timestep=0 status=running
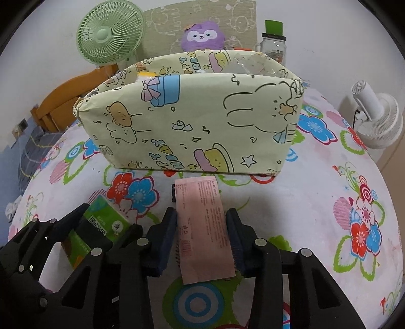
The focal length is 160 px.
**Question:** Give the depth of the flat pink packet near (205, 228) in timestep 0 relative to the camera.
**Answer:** Roughly 115 millimetres.

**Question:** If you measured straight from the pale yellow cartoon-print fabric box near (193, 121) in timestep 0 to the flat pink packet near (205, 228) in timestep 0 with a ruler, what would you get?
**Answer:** Roughly 80 millimetres.

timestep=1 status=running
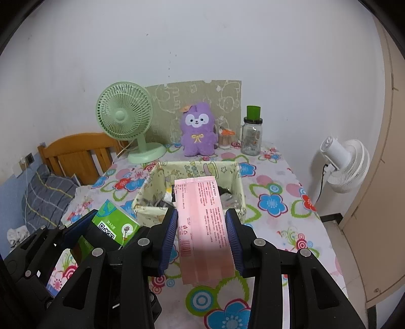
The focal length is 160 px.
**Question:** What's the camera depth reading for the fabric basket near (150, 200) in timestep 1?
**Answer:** Roughly 310 millimetres.

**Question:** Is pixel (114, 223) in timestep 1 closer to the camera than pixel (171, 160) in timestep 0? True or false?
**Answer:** True.

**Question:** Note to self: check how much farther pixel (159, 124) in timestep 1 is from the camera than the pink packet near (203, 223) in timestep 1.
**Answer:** Roughly 564 millimetres.

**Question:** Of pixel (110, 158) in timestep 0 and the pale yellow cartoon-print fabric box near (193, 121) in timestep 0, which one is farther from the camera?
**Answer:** Pixel (110, 158) in timestep 0.

